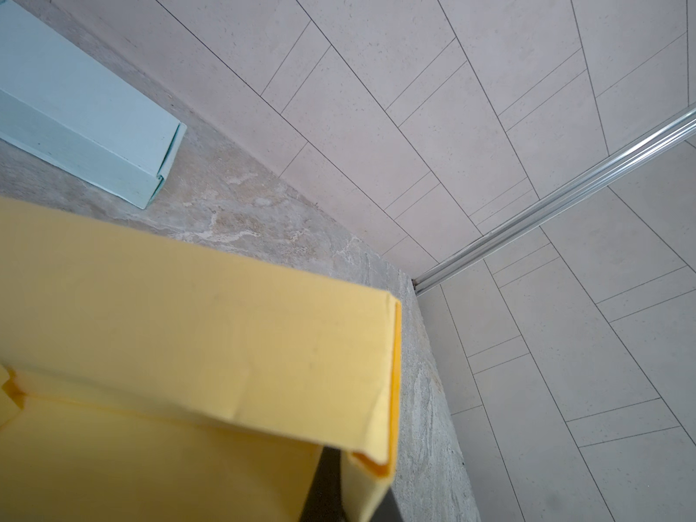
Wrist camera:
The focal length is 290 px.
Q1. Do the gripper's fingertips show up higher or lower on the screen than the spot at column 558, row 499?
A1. higher

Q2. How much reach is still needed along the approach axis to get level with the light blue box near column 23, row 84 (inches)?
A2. around 8.1 inches

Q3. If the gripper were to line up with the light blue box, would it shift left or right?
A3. left

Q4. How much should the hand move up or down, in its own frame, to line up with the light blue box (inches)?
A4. up by 4.5 inches

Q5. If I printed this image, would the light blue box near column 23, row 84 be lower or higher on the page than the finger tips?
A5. higher

